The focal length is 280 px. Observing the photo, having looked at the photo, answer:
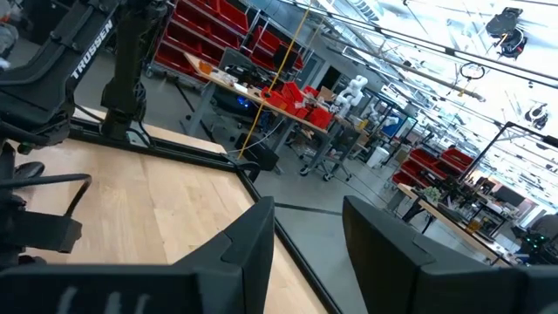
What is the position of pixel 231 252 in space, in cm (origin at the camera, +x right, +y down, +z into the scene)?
(-1.1, 2.1, 6.3)

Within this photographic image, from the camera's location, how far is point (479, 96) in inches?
179.76

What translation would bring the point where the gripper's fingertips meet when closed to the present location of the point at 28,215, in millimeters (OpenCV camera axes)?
(-252, 37, 159)

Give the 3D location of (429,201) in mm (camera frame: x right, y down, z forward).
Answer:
(1316, 383, 2472)

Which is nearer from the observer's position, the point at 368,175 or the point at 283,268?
the point at 283,268

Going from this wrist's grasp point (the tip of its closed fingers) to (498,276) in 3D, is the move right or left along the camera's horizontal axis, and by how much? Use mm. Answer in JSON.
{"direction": "right", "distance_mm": 20}

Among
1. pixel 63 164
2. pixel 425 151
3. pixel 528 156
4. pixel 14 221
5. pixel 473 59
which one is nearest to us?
pixel 14 221

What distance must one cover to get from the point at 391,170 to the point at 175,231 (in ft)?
16.664

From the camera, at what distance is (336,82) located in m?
5.468

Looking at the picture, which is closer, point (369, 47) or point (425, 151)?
point (425, 151)

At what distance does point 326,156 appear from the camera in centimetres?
425.7

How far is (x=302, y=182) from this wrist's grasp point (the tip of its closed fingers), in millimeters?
3678

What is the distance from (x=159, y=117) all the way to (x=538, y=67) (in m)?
4.770

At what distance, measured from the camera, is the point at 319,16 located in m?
5.518

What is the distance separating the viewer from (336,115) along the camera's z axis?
143.28 inches

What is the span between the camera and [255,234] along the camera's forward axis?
0.073 meters

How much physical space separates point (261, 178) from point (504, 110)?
4093 millimetres

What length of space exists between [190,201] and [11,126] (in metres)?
0.395

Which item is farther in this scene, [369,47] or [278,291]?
[369,47]

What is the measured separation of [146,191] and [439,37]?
5340 millimetres

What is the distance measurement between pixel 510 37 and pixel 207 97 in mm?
4095

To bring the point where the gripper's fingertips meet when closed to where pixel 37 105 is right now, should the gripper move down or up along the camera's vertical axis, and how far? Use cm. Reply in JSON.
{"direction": "up", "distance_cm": 7.6}

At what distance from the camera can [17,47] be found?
2824 millimetres

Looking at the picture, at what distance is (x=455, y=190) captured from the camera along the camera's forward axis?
2806 millimetres

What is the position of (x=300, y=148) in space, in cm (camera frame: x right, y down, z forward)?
(34.6, -16.8, 485.3)

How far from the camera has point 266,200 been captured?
0.101 meters

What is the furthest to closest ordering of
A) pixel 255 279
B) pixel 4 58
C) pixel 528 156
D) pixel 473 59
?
pixel 473 59 → pixel 528 156 → pixel 4 58 → pixel 255 279
